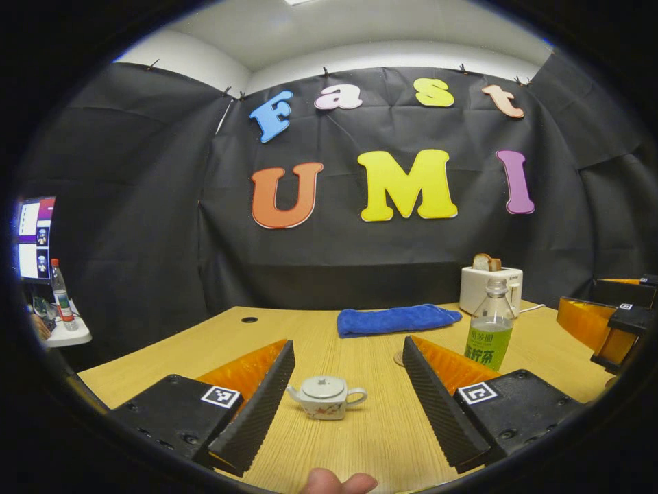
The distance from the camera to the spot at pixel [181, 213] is 30.5 inches.
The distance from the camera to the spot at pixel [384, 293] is 28.1 inches.
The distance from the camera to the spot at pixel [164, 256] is 27.4 inches.
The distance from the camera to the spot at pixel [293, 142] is 33.6 inches.
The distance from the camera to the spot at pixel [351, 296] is 29.1 inches.
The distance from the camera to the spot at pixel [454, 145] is 26.0 inches.
